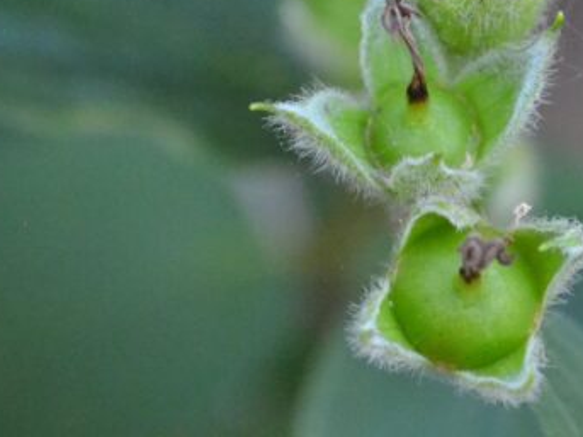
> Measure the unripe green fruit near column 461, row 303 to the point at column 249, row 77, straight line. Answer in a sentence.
The distance of the unripe green fruit near column 461, row 303 from the point at column 249, row 77 is about 0.041 metres.
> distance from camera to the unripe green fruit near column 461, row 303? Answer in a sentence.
Relative to the camera, the unripe green fruit near column 461, row 303 sits at a depth of 0.085 metres.
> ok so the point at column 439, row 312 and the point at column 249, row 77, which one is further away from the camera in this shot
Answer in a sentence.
For the point at column 439, row 312 versus the point at column 249, row 77, the deeper object is the point at column 249, row 77.
